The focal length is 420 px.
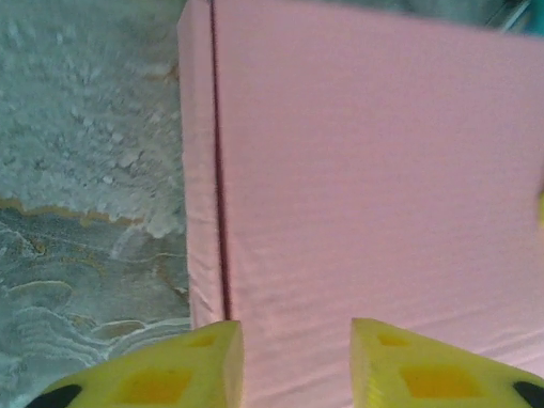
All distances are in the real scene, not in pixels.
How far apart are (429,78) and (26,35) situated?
13.1 cm

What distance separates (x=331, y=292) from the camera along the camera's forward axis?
133 millimetres

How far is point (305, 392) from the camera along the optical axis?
129mm

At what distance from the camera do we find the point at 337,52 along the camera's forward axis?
13.6 centimetres

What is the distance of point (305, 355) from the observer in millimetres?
129

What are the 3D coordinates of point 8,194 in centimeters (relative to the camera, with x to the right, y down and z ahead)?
(-7.1, -0.2, 11.4)

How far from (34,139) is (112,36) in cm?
3.8

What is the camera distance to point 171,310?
0.502ft

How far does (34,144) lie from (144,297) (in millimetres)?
60

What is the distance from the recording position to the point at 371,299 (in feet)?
0.46

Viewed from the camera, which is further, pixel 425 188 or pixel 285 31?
pixel 425 188

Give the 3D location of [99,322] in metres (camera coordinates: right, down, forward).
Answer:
(-0.054, 0.037, 0.136)

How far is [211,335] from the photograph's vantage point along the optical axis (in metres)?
0.08

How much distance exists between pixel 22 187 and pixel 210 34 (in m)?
0.07

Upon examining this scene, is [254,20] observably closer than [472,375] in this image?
No

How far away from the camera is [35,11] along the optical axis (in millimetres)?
111

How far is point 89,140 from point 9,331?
0.189ft

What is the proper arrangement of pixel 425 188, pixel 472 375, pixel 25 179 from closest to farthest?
pixel 472 375, pixel 25 179, pixel 425 188

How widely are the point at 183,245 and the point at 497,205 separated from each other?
0.12m

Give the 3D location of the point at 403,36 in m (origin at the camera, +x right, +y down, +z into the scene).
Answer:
(0.048, -0.061, 0.148)

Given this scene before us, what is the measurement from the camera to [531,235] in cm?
17.5

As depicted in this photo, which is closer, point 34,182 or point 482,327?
point 34,182

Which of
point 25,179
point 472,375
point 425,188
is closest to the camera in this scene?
point 472,375
